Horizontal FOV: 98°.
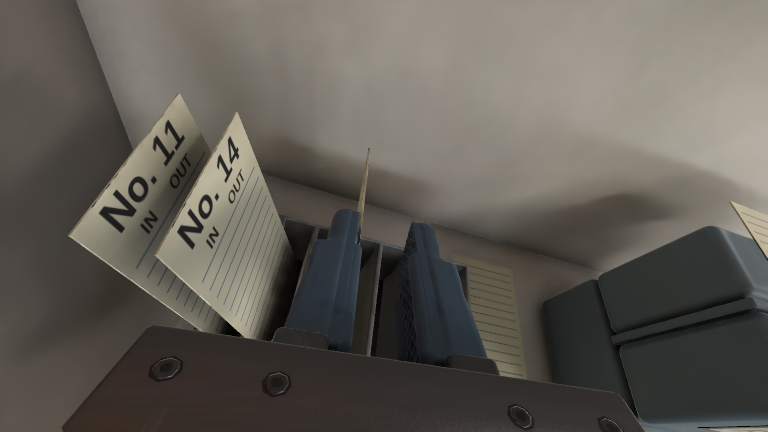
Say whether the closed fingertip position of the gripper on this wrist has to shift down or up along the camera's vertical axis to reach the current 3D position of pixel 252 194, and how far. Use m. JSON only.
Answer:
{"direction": "up", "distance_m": 0.025}

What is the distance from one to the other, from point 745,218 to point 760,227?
1.5cm

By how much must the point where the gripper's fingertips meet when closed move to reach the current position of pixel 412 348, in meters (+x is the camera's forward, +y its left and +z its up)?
(-0.051, -0.011, -0.028)

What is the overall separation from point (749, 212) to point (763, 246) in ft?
0.130

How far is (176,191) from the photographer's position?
0.171 meters

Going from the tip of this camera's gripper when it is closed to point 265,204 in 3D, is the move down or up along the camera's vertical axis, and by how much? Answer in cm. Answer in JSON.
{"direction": "up", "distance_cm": 2.0}

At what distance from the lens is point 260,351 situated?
61 millimetres

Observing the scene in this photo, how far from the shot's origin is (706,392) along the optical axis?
0.749 ft

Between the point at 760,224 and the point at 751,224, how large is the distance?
0.015 metres

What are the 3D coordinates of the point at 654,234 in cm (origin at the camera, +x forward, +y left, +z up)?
(39.0, -31.6, -2.2)

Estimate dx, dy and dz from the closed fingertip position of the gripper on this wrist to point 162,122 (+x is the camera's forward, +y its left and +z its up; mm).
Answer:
(4, 102, 56)

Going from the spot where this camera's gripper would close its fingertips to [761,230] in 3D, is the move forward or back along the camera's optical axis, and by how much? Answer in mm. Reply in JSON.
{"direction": "forward", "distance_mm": 118}

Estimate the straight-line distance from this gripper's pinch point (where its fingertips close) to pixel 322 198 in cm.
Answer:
23.6

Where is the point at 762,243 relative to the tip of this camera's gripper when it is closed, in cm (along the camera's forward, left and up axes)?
(10.6, -29.6, -0.9)

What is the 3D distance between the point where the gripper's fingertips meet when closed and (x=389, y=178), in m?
0.210

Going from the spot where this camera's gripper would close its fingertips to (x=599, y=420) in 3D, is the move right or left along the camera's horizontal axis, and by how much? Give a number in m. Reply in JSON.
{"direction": "right", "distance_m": 0.042}

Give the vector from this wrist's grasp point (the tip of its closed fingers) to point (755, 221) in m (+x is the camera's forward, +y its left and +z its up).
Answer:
(0.123, -0.310, 0.008)

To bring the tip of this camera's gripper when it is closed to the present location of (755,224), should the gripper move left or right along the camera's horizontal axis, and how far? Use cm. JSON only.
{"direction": "right", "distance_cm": 30.6}

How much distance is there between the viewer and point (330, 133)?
1.029ft

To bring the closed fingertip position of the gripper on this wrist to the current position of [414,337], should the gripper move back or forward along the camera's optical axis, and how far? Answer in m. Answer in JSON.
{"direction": "back", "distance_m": 0.051}
